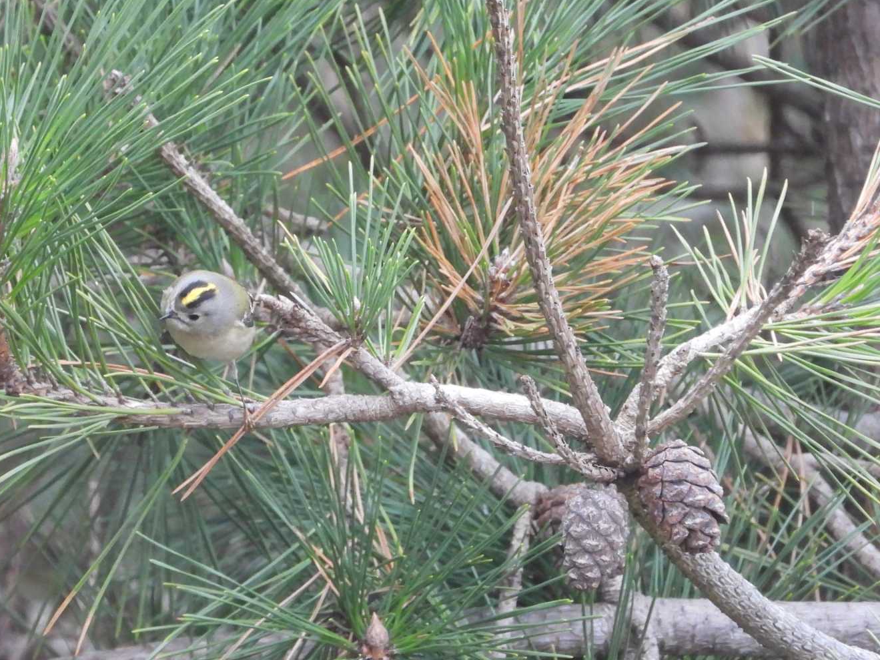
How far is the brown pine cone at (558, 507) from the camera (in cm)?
609.8
